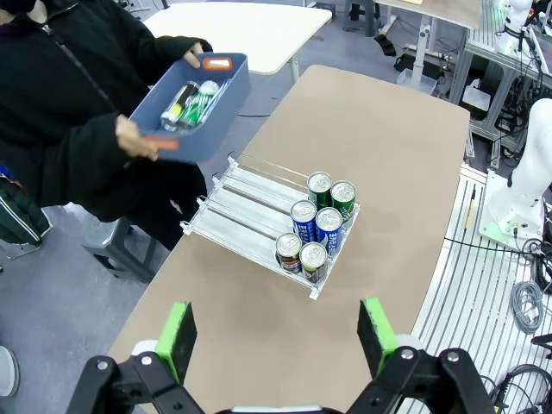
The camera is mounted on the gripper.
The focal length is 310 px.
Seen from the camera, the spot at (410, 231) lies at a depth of 69.8 cm.
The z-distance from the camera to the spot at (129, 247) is 179.1 cm.
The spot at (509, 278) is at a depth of 71.1 cm.
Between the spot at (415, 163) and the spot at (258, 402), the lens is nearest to the spot at (258, 402).
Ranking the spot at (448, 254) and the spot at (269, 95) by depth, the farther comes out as the spot at (269, 95).
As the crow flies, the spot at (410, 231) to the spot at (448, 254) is 20.1 cm.
